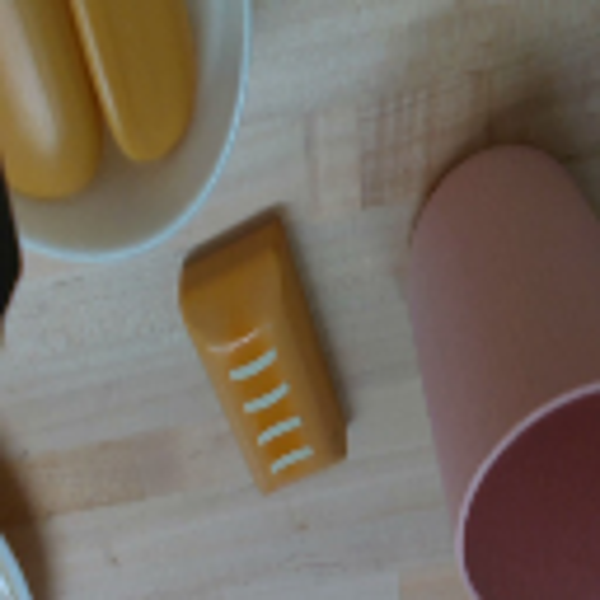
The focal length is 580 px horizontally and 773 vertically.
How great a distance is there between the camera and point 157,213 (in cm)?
17.5

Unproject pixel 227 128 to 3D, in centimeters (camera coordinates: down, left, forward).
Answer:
(-3.7, 2.1, 16.7)

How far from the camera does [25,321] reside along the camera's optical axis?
244 mm

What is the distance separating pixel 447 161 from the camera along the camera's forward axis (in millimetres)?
220

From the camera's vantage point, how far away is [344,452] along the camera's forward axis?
0.851ft

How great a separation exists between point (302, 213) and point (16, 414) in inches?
5.92

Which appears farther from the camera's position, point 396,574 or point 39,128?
point 396,574

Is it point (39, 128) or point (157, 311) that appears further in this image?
point (157, 311)

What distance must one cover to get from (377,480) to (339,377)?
5.5 cm

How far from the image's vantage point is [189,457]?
0.282m

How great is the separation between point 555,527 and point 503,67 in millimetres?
121

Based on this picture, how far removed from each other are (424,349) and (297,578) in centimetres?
16.9

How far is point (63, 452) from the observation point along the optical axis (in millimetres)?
277

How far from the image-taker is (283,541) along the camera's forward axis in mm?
311

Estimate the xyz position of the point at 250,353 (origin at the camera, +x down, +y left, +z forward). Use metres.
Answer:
(0.016, 0.019, 0.224)

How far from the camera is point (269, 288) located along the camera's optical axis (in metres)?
0.218

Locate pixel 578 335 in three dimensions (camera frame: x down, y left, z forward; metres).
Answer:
(0.007, -0.075, 0.158)

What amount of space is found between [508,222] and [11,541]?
0.269 meters

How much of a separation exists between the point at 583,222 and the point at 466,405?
0.213 ft

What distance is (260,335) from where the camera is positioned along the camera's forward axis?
22.1 centimetres
